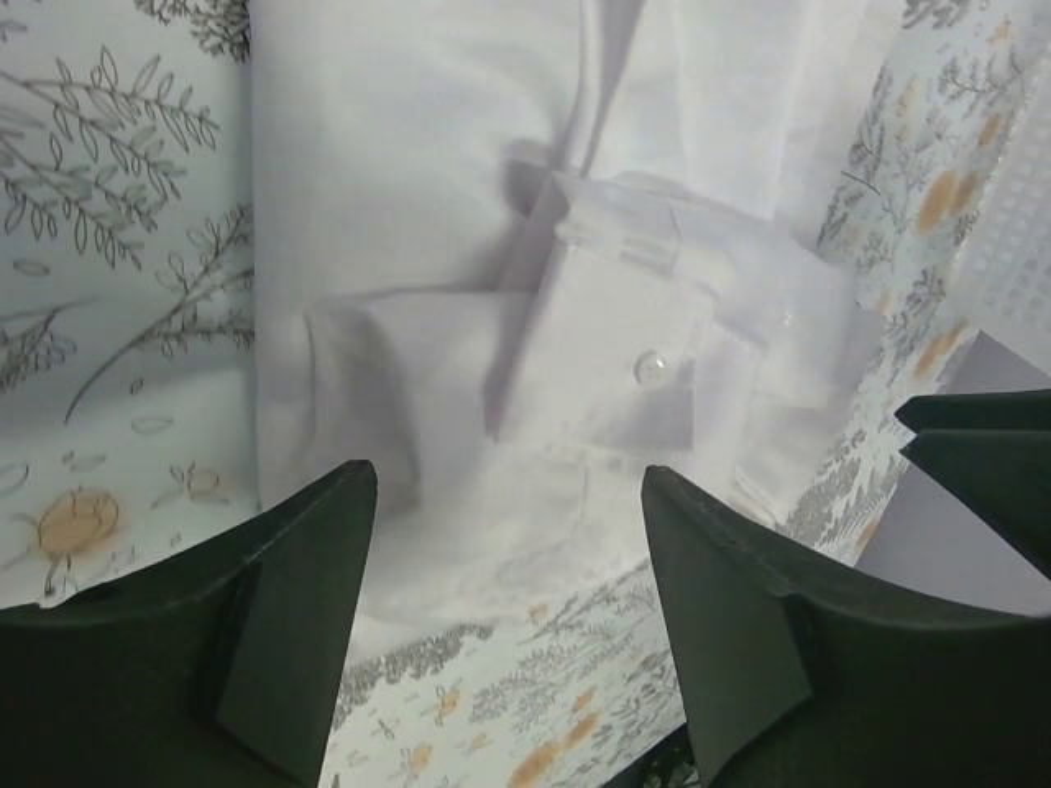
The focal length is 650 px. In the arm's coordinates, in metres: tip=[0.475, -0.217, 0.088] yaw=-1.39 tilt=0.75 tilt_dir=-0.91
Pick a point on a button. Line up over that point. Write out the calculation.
Button: at (651, 368)
Spot straight below the gripper: (437, 424)
Gap right in the image ≈ 0.071 m
Gap up in the image ≈ -0.004 m
Image right, in the arm's axes = (cos(yaw), sin(yaw)) = (cos(-1.39), sin(-1.39)) = (0.180, -0.984)
Image up, in the arm's axes = (-sin(yaw), cos(yaw)) = (0.984, 0.180)
Move = gap right * image right + gap up * image up = 0.071 * (0.180, -0.984) + (-0.004) * (0.984, 0.180) = (0.009, -0.071) m
Target = tip + move = (0.475, -0.217) + (0.009, -0.071) = (0.484, -0.288) m
Distance to move = sqrt(0.009^2 + (-0.071)^2) = 0.072 m
Lined up already (within 0.02 m)? 0.072 >= 0.02, so no
